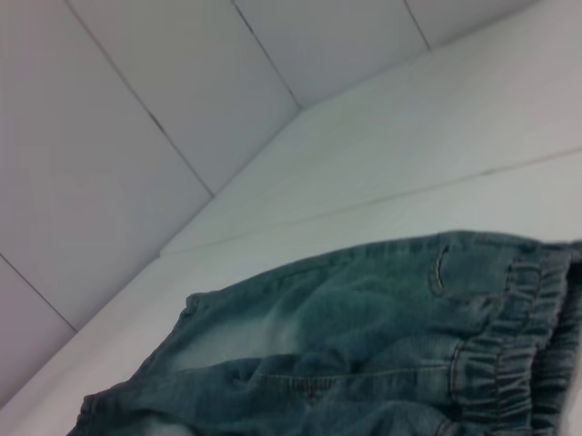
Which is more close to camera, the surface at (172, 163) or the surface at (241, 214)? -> It's the surface at (241, 214).
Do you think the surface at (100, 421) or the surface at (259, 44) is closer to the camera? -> That's the surface at (100, 421).
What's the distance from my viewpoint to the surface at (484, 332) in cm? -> I'd estimate 33.7cm.
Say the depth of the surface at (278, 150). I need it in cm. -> I'd say 118.9cm.
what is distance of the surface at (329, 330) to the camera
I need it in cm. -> Somewhere near 44.6cm.
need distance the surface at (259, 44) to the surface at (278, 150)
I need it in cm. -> Roughly 28.6cm.
